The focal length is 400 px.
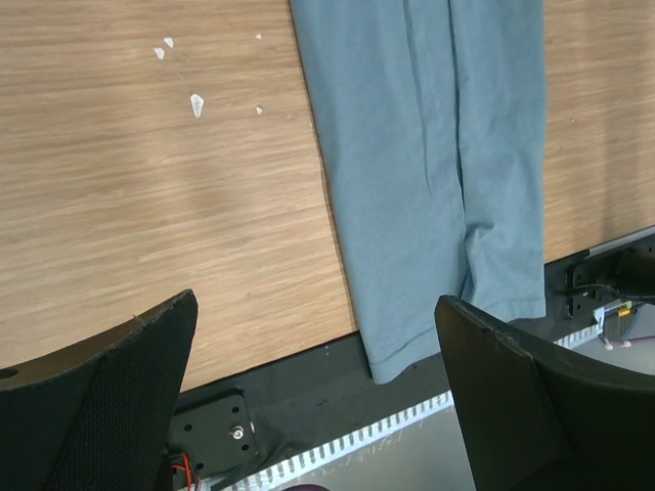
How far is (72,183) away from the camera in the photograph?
276 mm

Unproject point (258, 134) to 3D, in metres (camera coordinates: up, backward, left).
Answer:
(0.090, -0.319, 0.056)

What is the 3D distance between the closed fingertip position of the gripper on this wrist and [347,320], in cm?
24.4

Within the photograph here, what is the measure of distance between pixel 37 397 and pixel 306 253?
11.61 inches

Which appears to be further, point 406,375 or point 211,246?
point 406,375

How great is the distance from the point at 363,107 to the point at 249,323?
21.1 centimetres

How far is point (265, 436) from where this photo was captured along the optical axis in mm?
371

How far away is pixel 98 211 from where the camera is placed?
285 mm

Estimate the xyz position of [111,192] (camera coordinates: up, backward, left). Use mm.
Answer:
(40, -286, 156)

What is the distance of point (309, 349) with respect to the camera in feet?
1.242

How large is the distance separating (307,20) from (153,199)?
0.185 meters

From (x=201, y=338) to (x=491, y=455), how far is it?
277mm

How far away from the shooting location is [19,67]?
0.829ft

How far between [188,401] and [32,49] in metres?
0.280

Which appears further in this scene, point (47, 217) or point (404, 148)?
point (404, 148)

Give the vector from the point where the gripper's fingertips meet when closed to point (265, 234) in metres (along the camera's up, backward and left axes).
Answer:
(0.029, -0.188, 0.049)

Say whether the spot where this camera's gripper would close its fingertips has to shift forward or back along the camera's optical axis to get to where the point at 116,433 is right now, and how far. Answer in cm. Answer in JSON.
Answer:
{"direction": "back", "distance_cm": 6.2}

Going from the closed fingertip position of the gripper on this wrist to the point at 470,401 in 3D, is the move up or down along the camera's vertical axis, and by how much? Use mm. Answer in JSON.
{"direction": "down", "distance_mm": 26}

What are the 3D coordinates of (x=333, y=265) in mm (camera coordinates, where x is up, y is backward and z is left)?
(-16, -368, -4)

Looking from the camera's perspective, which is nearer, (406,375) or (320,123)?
(320,123)

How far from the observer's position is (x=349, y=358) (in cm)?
39.4

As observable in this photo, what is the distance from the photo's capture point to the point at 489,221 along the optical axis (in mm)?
424

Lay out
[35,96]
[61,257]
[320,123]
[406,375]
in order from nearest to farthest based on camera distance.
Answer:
[35,96], [61,257], [320,123], [406,375]

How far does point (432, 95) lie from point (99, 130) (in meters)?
0.280

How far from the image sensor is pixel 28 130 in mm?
261

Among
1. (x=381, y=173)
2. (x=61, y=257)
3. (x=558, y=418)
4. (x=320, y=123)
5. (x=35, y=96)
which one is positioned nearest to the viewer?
(x=558, y=418)

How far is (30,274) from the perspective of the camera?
277mm
